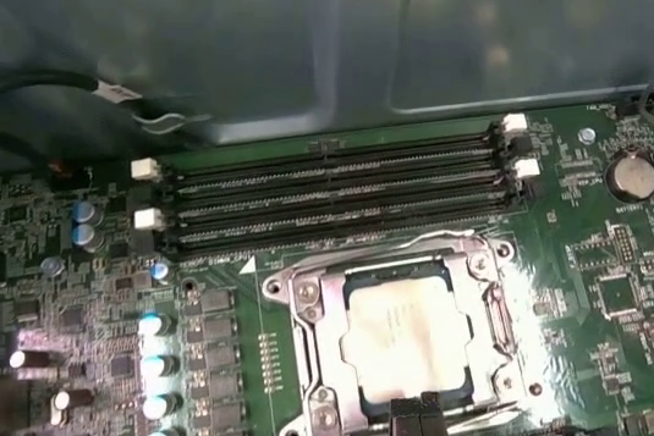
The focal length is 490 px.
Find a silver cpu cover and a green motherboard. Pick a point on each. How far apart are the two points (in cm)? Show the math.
Silver cpu cover: pixel (406, 320), depth ≈ 18.4 cm
Green motherboard: pixel (613, 299), depth ≈ 20.2 cm
Offset in the image plane ≈ 8.7 cm
Depth offset = 20.2 - 18.4 = 1.8 cm
Distance = √(offset in the image plane² + depth offset²) = √(8.7² + 1.8²) = 8.9 cm
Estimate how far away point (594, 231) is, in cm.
20.9
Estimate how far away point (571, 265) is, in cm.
20.4
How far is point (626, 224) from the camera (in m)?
0.212
